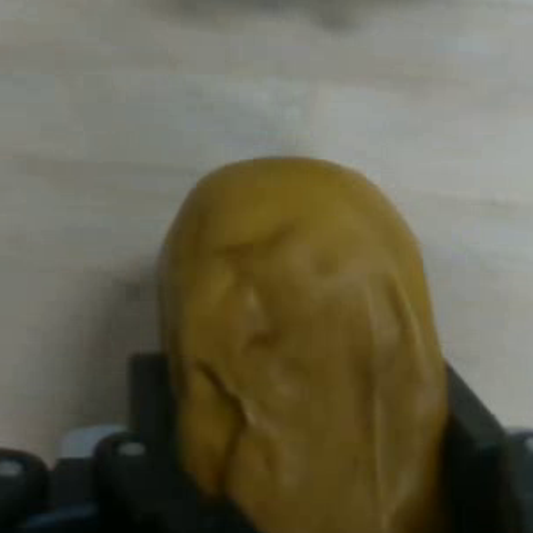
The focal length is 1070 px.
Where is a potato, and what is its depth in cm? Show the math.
Position in the image: (298, 321)
Edges: (172, 380), (442, 357)
Apparent span = √((442 − 172)² + (380 − 357)²) = 271 px
Actual span ≈ 3.9 cm
Depth = focal length × actual span / apparent span = 1070 × 3.9 / 271 = 15.4 cm
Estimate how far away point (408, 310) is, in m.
0.154
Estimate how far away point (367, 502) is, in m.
0.142
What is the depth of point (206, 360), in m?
0.150
